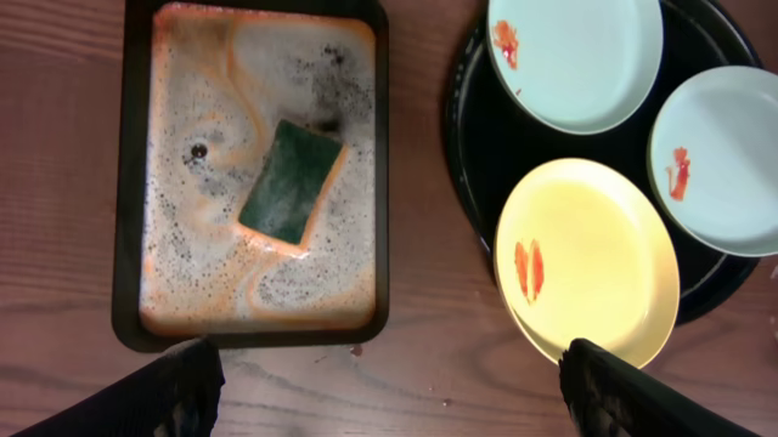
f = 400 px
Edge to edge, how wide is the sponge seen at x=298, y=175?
around 4.9 cm

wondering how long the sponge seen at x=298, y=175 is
around 8.4 cm

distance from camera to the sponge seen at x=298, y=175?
around 29.5 cm

